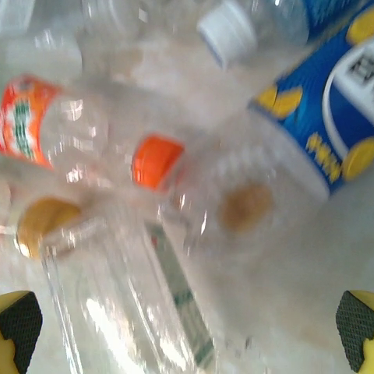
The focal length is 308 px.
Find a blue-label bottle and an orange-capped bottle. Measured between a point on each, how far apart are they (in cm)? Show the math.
Blue-label bottle: pixel (359, 102), depth ≈ 11.4 cm
Orange-capped bottle: pixel (157, 161), depth ≈ 16.1 cm
Offset in the image plane ≈ 8.2 cm
Depth offset = 16.1 - 11.4 = 4.7 cm
Total distance = √(offset in the image plane² + depth offset²) = √(8.2² + 4.7²) = 9.5 cm
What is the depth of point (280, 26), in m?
0.16
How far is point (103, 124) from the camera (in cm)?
19.8
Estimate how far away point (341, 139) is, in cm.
11.8
